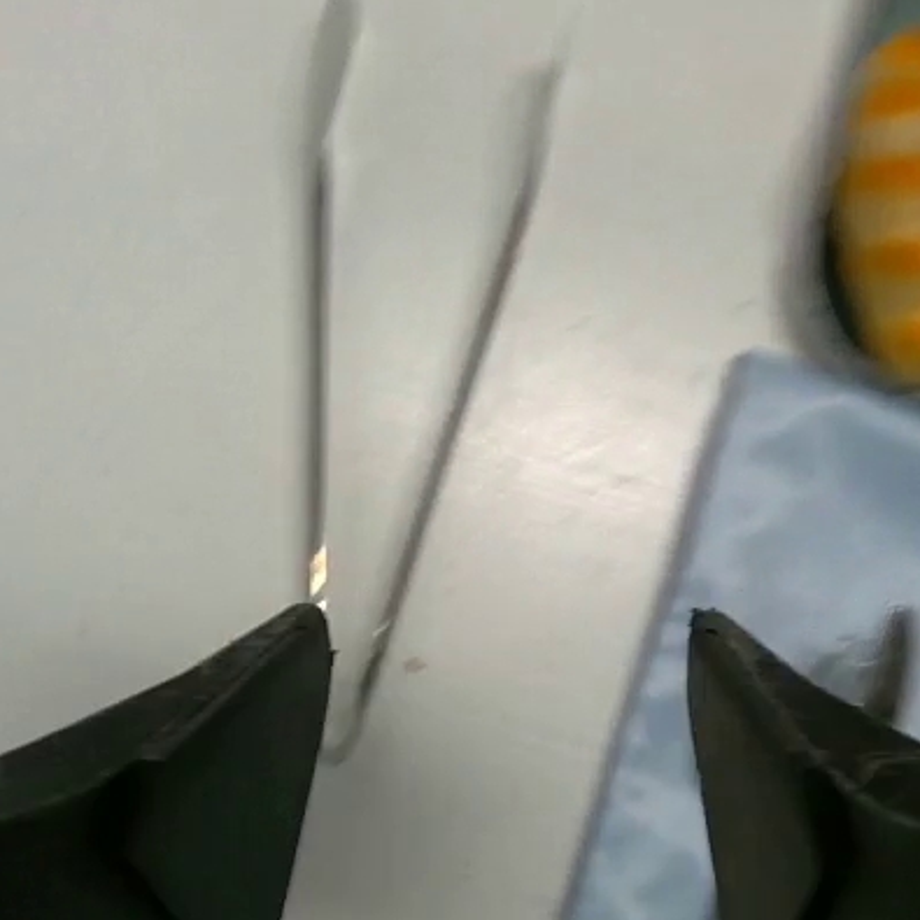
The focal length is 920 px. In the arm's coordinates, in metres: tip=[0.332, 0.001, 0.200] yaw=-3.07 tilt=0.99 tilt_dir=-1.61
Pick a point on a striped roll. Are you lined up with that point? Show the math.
Striped roll: pixel (911, 203)
Spot straight below the gripper: (443, 618)
Gap right in the picture ≈ 0.150 m
Gap up in the picture ≈ 0.140 m
Picture right, in the arm's axes = (cos(yaw), sin(yaw)) = (cos(-3.07), sin(-3.07)) = (-0.997, -0.072)
Picture up, in the arm's axes = (-sin(yaw), cos(yaw)) = (0.072, -0.997)
Move = gap right × picture right + gap up × picture up = 0.150 × (-0.997, -0.072) + 0.140 × (0.072, -0.997) = (-0.139, -0.150) m
Goal = tip + move = (0.332, 0.001) + (-0.139, -0.150) = (0.193, -0.149) m
Distance to move = √((-0.139)² + (-0.150)²) = 0.205 m
Lined up (within 0.02 m)? 0.205 ≥ 0.02, so no
